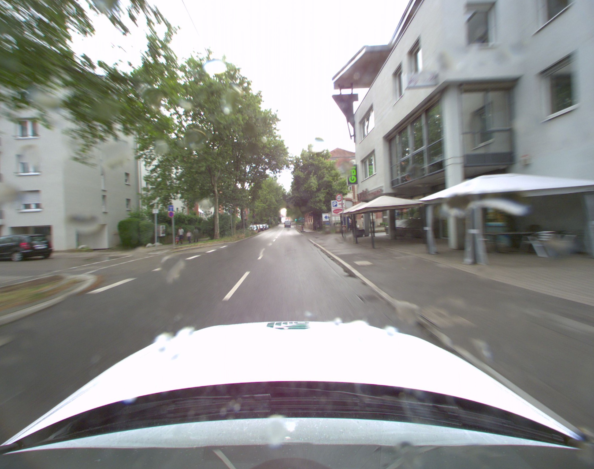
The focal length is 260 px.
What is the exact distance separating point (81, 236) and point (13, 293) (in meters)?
21.5

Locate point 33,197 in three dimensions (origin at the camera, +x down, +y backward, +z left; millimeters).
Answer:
(-2720, -18199, 19589)

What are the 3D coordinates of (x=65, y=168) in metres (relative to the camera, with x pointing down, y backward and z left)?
(-4.86, -18.33, 17.32)

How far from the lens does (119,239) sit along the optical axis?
22.2 metres

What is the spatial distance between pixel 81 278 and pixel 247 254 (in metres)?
6.79

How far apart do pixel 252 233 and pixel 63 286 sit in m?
29.1

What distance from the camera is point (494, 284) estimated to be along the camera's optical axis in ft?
19.3

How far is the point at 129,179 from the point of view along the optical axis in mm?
26123

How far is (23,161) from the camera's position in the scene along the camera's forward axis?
1812cm

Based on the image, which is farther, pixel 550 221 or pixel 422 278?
pixel 550 221

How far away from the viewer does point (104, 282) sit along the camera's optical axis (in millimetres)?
6922

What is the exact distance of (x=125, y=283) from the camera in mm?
6760

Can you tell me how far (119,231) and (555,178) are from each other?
27229 millimetres

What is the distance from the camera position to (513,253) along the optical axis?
29.2 feet

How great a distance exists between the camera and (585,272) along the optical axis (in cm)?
637

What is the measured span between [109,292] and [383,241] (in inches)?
564

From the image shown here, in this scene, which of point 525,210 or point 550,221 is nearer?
point 550,221

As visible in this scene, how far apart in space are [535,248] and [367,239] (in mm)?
10091

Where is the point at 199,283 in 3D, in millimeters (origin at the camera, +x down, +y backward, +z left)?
(1242, -6696, 2545)

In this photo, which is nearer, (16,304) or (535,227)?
(16,304)

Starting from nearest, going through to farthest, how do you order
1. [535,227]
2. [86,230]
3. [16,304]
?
[16,304] → [535,227] → [86,230]

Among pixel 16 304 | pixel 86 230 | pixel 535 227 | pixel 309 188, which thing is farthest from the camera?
pixel 309 188

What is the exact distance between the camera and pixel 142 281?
694 centimetres
